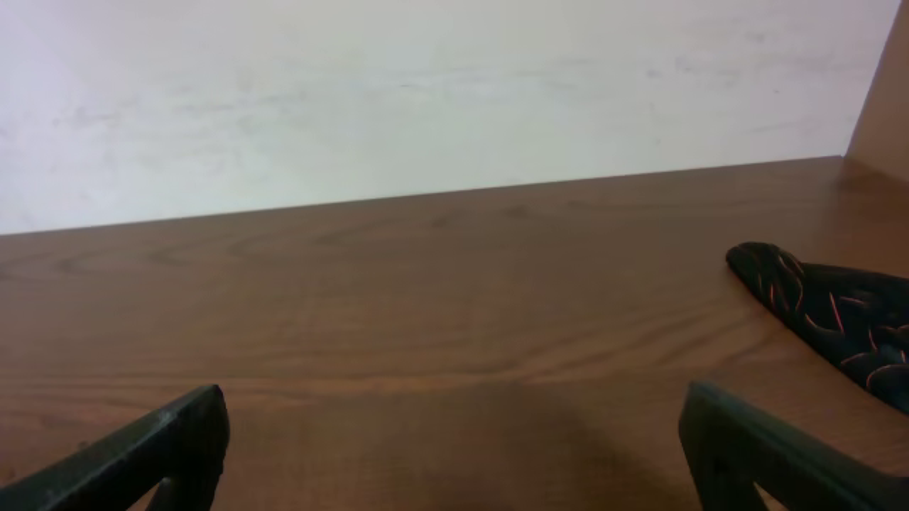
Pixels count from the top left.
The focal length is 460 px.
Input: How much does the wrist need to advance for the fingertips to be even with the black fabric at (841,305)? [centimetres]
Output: 22.6 centimetres
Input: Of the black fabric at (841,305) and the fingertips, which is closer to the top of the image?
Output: the black fabric at (841,305)
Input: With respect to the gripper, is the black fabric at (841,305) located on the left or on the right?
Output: right
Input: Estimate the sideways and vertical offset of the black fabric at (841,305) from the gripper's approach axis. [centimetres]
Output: right: 29.2 centimetres; down: 10.7 centimetres
